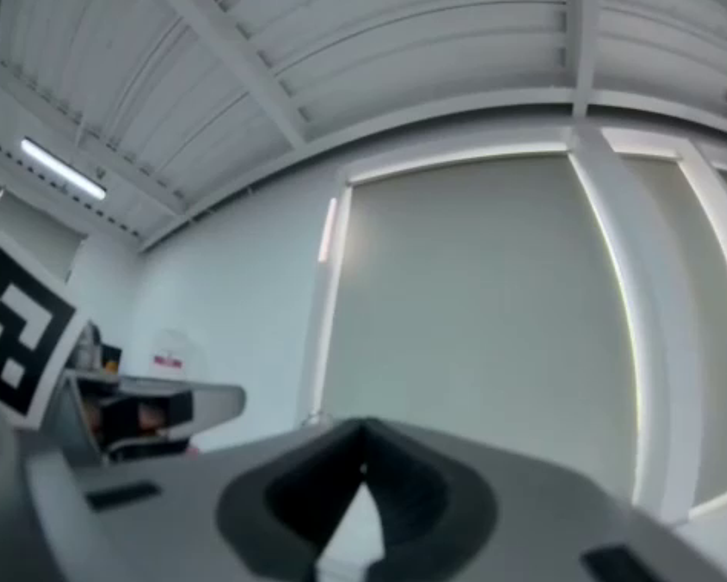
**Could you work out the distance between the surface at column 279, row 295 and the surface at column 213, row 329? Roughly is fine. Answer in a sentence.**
The actual distance between the surface at column 279, row 295 and the surface at column 213, row 329 is close to 0.6 m.

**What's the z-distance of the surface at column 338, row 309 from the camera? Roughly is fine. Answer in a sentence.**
The distance between the camera and the surface at column 338, row 309 comes out to 1.3 m.

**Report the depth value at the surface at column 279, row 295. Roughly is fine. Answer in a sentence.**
Looking through the camera, the surface at column 279, row 295 is about 1.3 m away.

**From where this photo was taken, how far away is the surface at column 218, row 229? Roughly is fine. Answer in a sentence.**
The surface at column 218, row 229 appears at a camera distance of 2.0 m.

